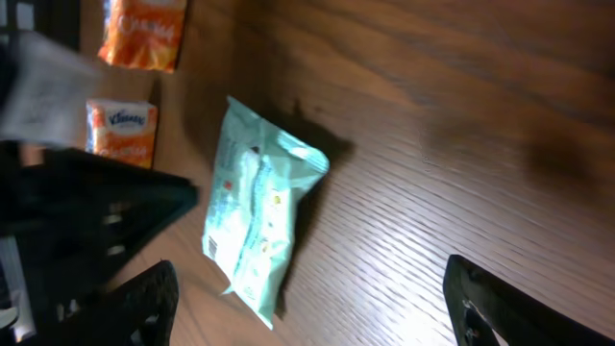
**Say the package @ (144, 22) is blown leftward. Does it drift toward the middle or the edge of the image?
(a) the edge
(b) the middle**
a

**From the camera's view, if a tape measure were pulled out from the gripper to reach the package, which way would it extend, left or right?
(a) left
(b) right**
a

